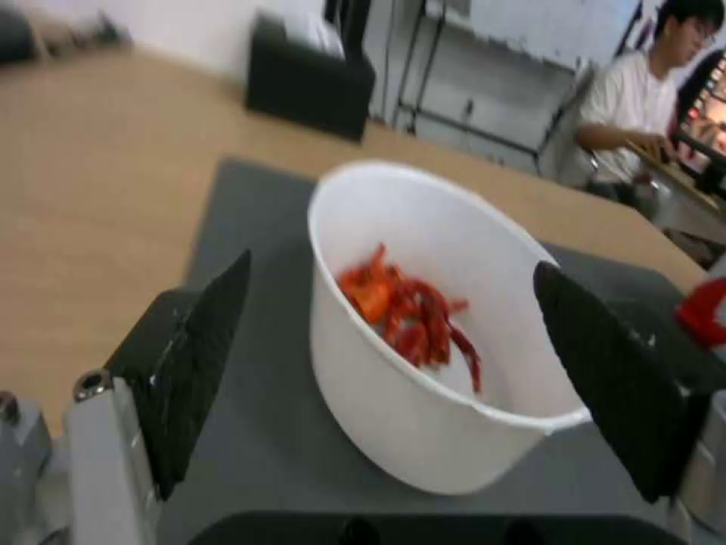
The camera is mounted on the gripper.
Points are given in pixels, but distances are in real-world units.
| Euclidean the spot at (426, 54)–the spot at (453, 325) | 283.9 centimeters. |
| the spot at (193, 117) observed depth | 53.3 centimeters. |
| the spot at (373, 274)–the spot at (42, 32) distance | 61.1 centimeters. |
| measured distance the spot at (168, 346) to the spot at (593, 463) | 38.3 centimeters. |
| camera range to the spot at (373, 274) | 35.1 centimeters. |
| the spot at (453, 325) depth estimate | 38.1 centimeters. |
